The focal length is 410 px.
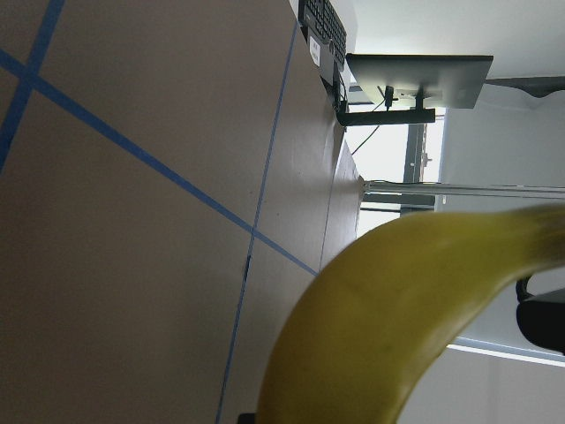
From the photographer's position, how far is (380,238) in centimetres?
16.8

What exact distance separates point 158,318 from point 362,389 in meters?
0.326

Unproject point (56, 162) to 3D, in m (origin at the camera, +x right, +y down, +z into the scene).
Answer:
(-0.166, -0.037, 0.300)

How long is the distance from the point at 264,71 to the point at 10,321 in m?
0.479

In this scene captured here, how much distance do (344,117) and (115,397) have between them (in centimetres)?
102.0

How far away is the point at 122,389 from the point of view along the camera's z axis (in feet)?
1.249

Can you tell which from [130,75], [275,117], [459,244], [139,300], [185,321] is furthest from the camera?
[275,117]

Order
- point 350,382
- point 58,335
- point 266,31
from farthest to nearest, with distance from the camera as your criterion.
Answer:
point 266,31, point 58,335, point 350,382

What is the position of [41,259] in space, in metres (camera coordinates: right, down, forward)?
(-0.173, 0.033, 0.294)

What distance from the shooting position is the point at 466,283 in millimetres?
158

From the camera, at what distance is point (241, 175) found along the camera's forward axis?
1.888 feet

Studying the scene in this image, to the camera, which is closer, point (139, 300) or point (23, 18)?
point (23, 18)

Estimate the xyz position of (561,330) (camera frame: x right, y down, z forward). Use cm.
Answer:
(12.4, 5.2, 18.2)

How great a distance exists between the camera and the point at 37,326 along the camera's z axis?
294 mm

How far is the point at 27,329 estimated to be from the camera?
288mm

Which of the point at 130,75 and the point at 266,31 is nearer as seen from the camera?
the point at 130,75

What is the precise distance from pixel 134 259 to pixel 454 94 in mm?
1026

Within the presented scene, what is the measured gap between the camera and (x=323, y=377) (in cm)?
14.1

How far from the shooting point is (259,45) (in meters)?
0.601

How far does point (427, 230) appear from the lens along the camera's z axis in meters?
0.167

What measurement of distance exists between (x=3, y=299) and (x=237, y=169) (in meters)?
0.339

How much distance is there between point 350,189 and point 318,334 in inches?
43.06

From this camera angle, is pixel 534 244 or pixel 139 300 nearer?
pixel 534 244
